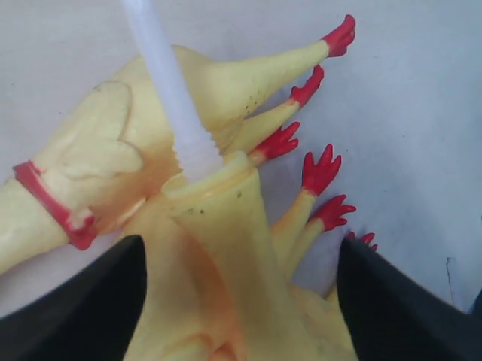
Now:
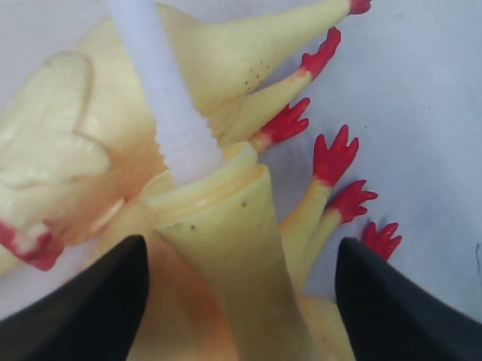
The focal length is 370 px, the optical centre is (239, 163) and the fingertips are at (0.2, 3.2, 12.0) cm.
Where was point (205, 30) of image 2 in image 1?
[215, 67]
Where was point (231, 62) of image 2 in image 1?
[234, 91]
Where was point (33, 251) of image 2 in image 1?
[81, 229]
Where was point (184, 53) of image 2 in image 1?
[199, 84]
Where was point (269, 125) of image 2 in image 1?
[264, 143]
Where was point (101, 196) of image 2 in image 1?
[131, 192]
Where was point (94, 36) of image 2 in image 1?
[131, 69]
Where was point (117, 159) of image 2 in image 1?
[148, 161]
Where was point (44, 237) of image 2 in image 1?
[89, 219]
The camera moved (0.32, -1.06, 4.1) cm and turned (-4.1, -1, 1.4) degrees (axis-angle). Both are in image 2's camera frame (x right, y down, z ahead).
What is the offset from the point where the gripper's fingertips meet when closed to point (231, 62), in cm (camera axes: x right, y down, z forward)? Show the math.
Same point in image 1: (234, 91)
Lens distortion: small
With the camera's turn undone = (234, 91) rotated by (4.1, 1, -1.4) degrees = (238, 63)
Disparity in x = 238 - 231 = 7 px, too small to triangulate
Depth by eye ~ 14.3 cm
Right of the camera = (x - centre x) * depth / focal length = (231 - 239) * 14.3 / 370 = -0.3 cm
Down from the camera = (y - centre y) * depth / focal length = (62 - 163) * 14.3 / 370 = -3.9 cm
From the fingertips = (right, down, depth) - fingertips = (-0.3, -3.9, 14.3) - (0.2, 3.2, 12.0) = (-0.5, -7.1, 2.3) cm
Between the fingers? no
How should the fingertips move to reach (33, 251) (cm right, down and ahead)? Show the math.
Same point in image 1: (81, 229)
Lens distortion: small
With the camera's turn undone = (81, 229) rotated by (4.1, 1, -1.4) degrees = (91, 205)
Disparity in x = 91 - 33 = 58 px
Pixels from centre = 91 - 239 = -148 px
Depth = (focal length * move right - pixels from centre * move ahead) / disparity = (370 * 0.32 - (-148) * 4.1) / 58 = (118.4 - (-606.8)) / 58 = 725.2 / 58 = 12.5 cm
Right of the camera = (x - centre x) * depth / focal length = (33 - 239) * 12.5 / 370 = -7.0 cm
Down from the camera = (y - centre y) * depth / focal length = (251 - 163) * 12.5 / 370 = 3.0 cm
From the fingertips = (right, down, depth) - fingertips = (-7.0, 3.0, 12.5) - (0.2, 3.2, 12.0) = (-7.2, -0.2, 0.5) cm
Between the fingers? no
